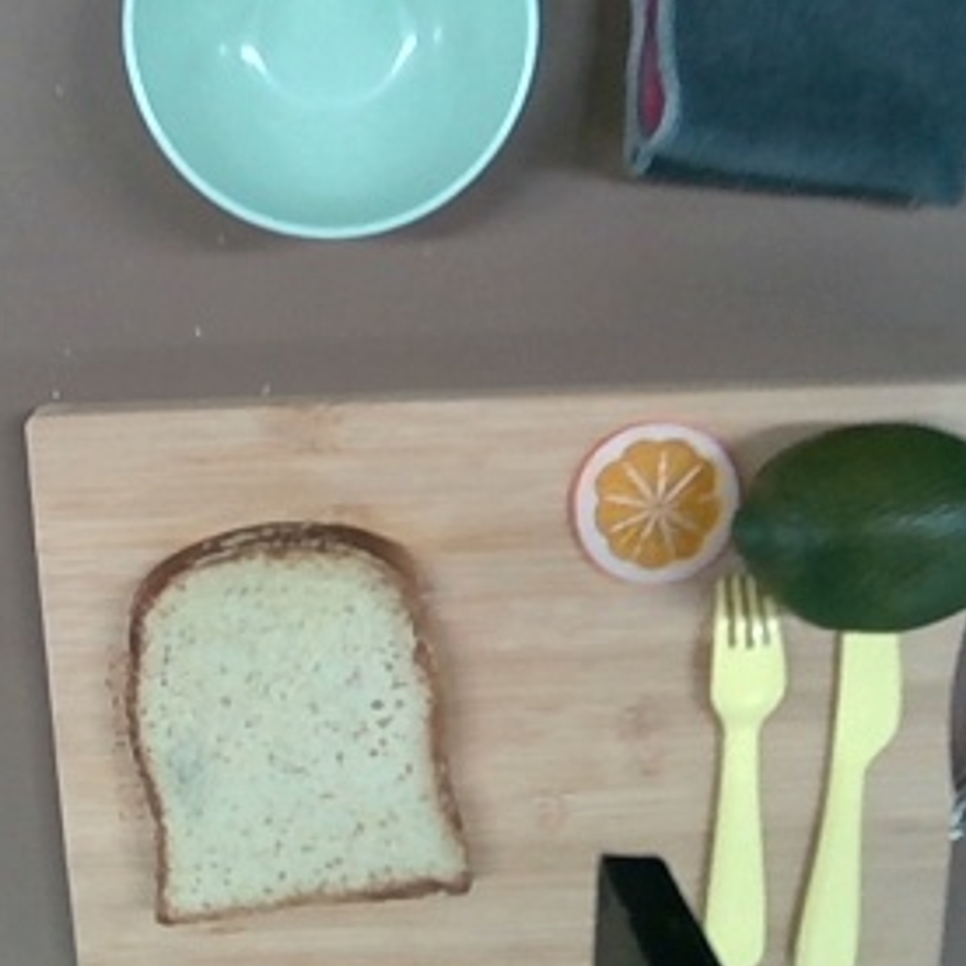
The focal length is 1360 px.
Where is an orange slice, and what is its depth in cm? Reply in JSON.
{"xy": [656, 495], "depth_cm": 46.3}
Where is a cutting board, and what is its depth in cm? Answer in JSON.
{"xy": [568, 663], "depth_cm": 48.4}
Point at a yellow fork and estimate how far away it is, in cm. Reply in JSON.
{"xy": [747, 638], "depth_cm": 47.1}
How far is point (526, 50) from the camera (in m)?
0.39
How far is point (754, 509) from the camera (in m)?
0.43
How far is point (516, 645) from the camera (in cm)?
48.2
